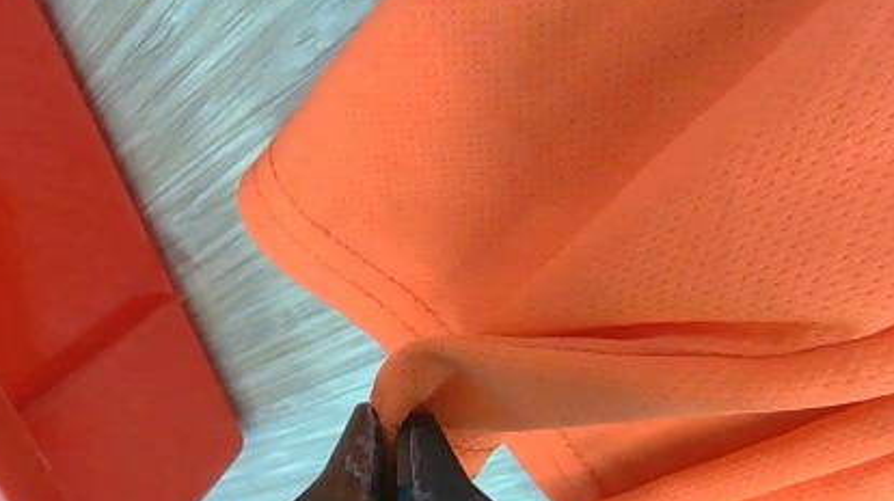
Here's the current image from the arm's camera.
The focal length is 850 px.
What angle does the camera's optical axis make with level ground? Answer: 50°.
